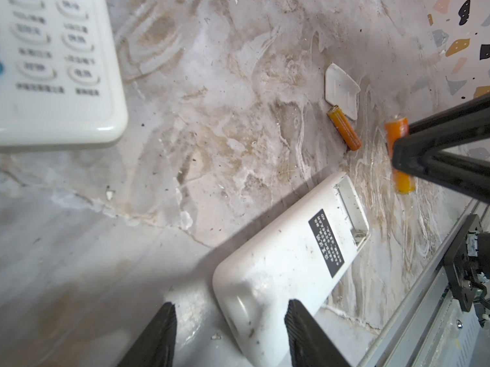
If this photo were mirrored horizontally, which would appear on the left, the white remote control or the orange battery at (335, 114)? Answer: the orange battery
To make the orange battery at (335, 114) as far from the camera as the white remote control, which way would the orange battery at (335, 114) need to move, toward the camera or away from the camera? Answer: toward the camera
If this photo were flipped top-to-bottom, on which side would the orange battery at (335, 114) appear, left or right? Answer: right
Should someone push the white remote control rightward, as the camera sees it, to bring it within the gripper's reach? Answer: yes
